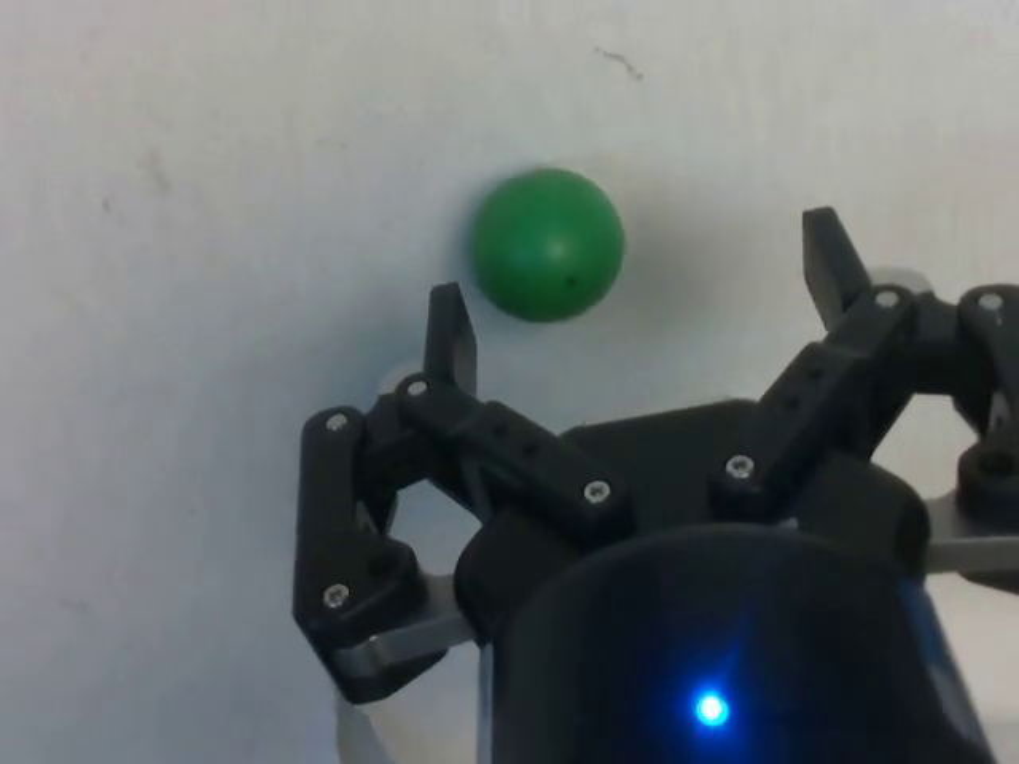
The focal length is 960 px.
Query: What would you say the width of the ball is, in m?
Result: 0.043 m
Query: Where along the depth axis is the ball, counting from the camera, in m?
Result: 0.257 m
